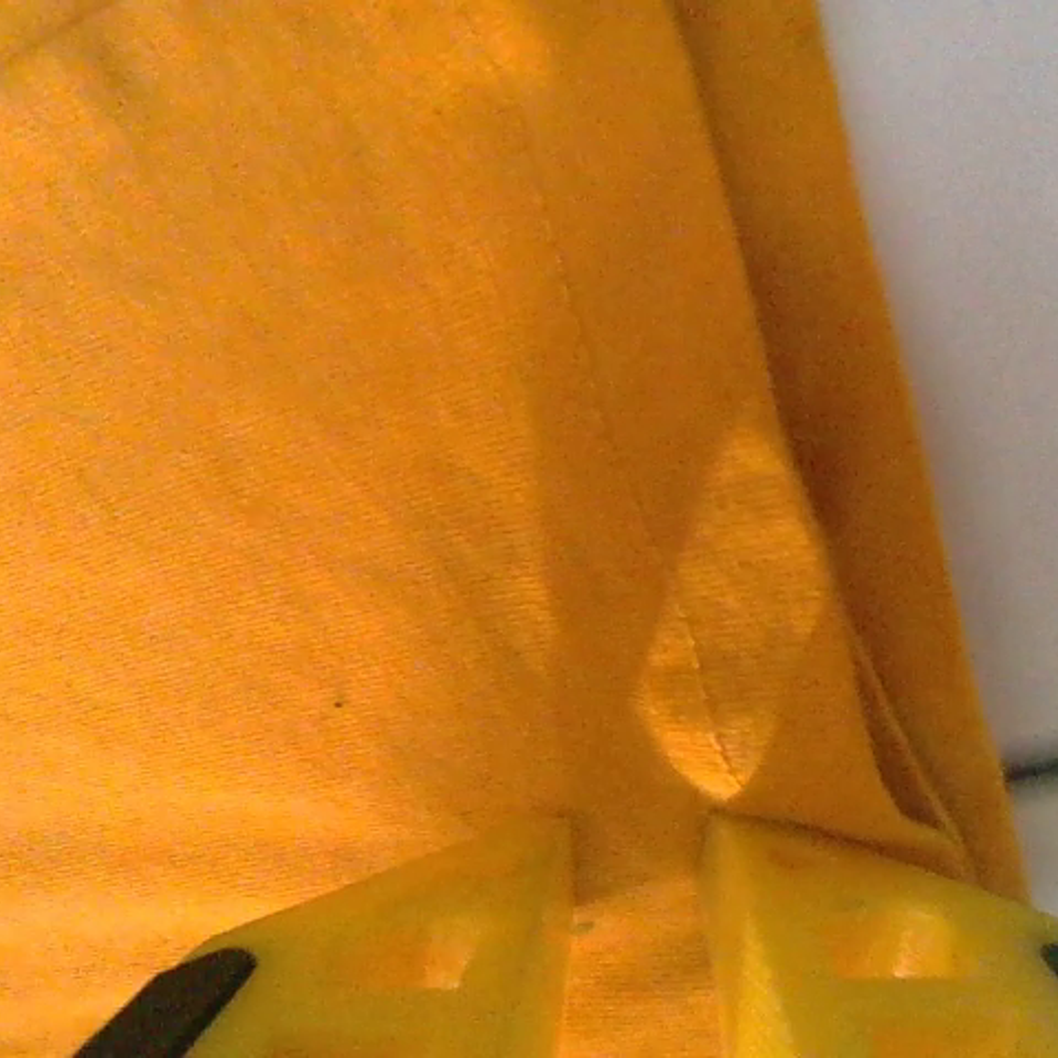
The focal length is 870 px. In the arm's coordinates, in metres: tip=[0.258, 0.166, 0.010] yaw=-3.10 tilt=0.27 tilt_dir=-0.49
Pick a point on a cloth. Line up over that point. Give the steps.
Cloth: at (254, 441)
Spot straight below the gripper: (644, 859)
Error right in the picture ~ -0.038 m
Error up in the picture ~ 0.045 m
Picture right, in the arm's axes = (cos(yaw), sin(yaw)) = (cos(-3.10), sin(-3.10)) = (-0.999, -0.042)
Picture up, in the arm's axes = (-sin(yaw), cos(yaw)) = (0.042, -0.999)
Move = error right * picture right + error up * picture up = -0.038 * (-0.999, -0.042) + 0.045 * (0.042, -0.999) = (0.040, -0.043) m
Goal = tip + move = (0.258, 0.166) + (0.040, -0.043) = (0.298, 0.123) m
Length of the move = sqrt(0.040**2 + (-0.043)**2) = 0.059 m
Lined up already (within 0.02 m)? 0.059 >= 0.02, so no
